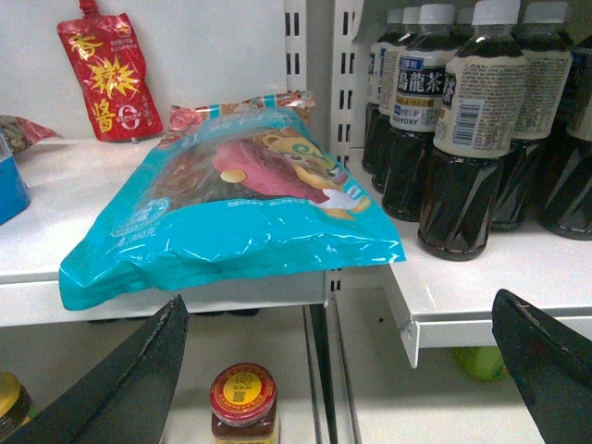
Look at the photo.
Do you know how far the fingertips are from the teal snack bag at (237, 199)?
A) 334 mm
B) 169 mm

B

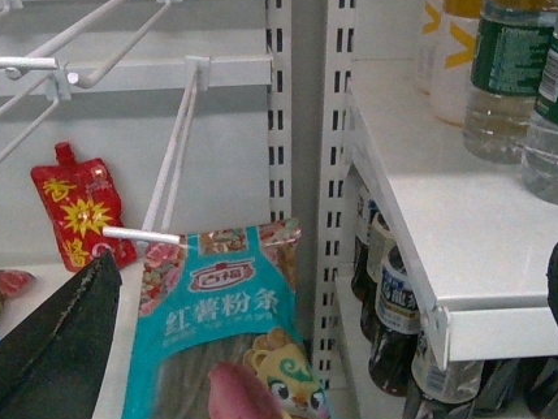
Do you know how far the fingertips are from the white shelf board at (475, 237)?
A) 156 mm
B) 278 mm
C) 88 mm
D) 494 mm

B

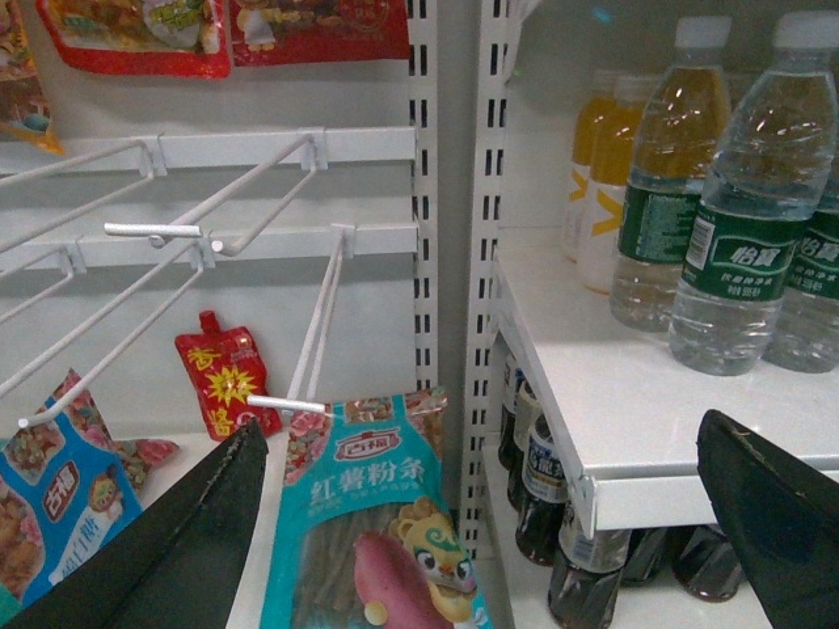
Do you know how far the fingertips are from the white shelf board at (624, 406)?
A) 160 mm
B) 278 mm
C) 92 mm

B

